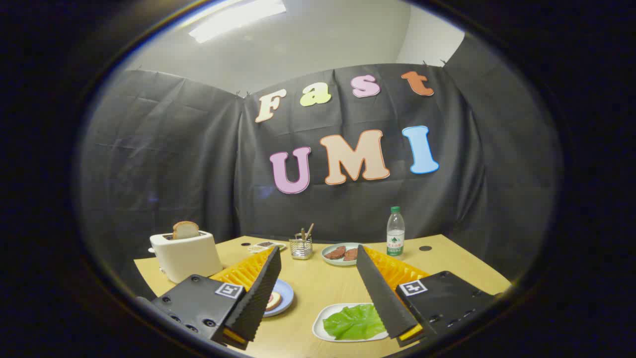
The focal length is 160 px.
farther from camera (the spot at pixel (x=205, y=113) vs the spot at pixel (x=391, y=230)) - The spot at pixel (x=205, y=113)
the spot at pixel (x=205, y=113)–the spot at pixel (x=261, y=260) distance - 53.6 in
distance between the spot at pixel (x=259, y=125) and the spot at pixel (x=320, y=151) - 24.7 in
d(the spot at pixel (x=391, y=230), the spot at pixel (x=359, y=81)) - 45.1 in
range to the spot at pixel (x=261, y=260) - 4.4 in
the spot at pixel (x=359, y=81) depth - 37.1 in
